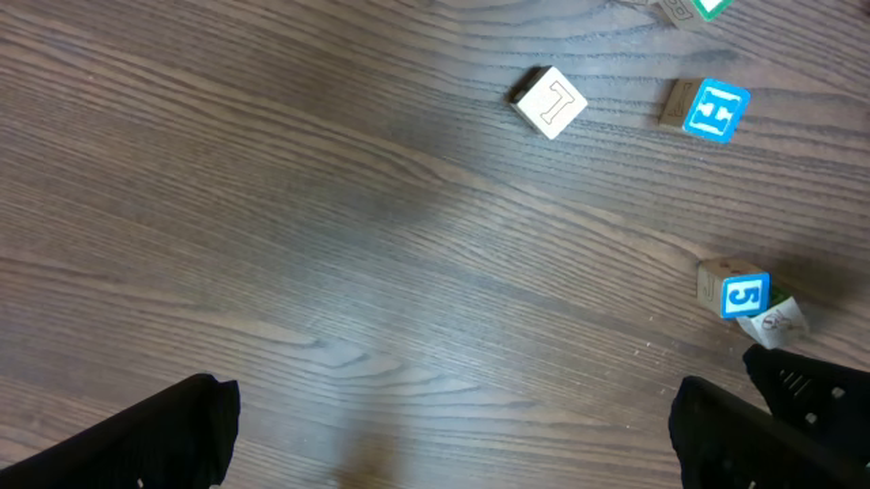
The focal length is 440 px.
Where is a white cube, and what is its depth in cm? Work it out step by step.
Location: (551, 102)
Opposite edges: (529, 122), (569, 82)
Size in the image = √((569 − 529)² + (122 − 82)²) = 57 px
True size ≈ 3.1 cm
Depth = focal length × true size ÷ size in the image = 440 × 3.1 ÷ 57 = 23.9 cm
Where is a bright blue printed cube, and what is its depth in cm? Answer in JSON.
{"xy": [704, 107], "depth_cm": 25.2}
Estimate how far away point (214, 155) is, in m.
0.295
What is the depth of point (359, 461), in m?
0.385
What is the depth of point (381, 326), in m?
0.339
